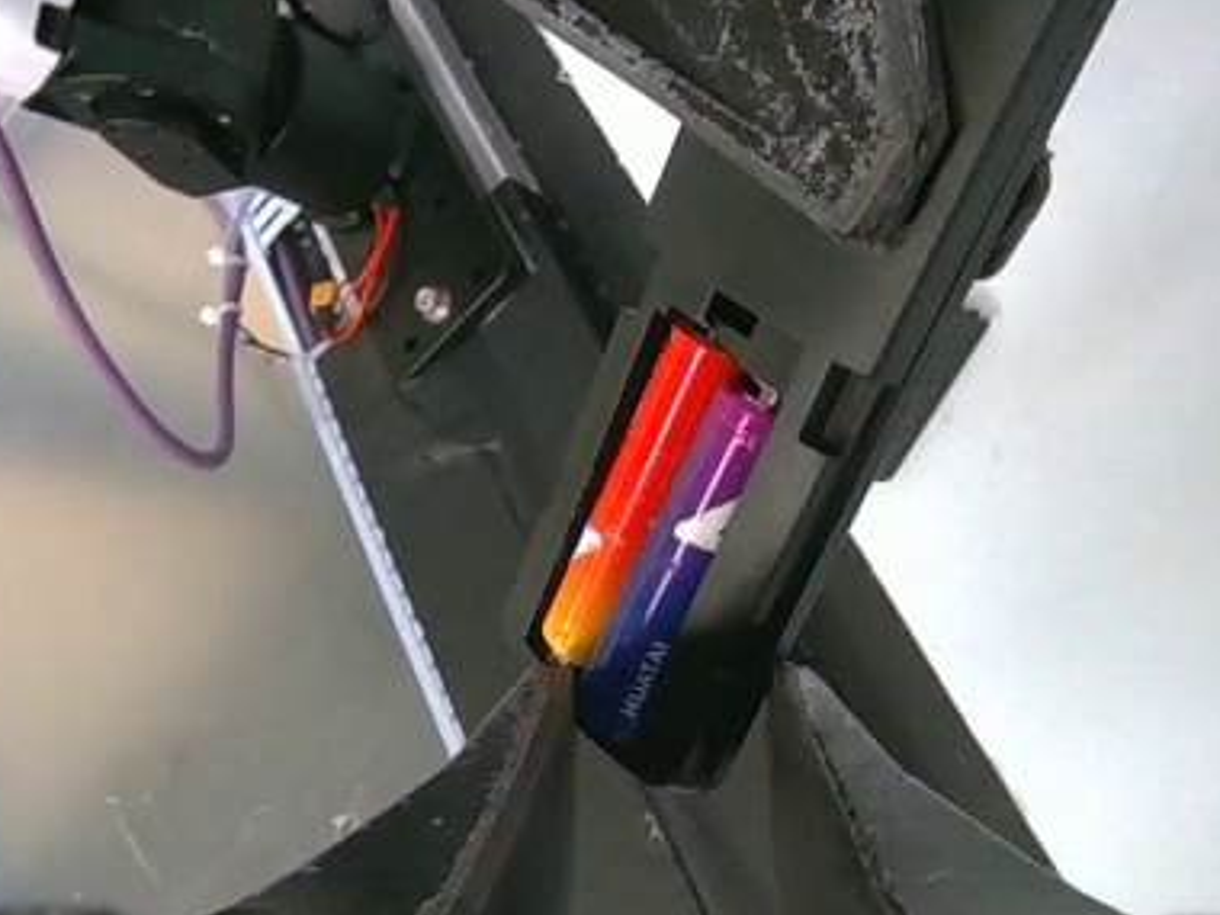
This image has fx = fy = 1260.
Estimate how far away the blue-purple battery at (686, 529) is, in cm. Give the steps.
Physical size ≈ 4.4 cm
Endpoints: (597, 738), (745, 392)
Apparent size = √((745 - 597)² + (738 - 392)²) = 376 px
Distance = focal length × physical size / apparent size = 1260 × 4.4 / 376 = 14.7 cm
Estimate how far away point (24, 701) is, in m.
0.624
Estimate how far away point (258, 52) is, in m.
0.413
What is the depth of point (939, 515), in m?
0.362
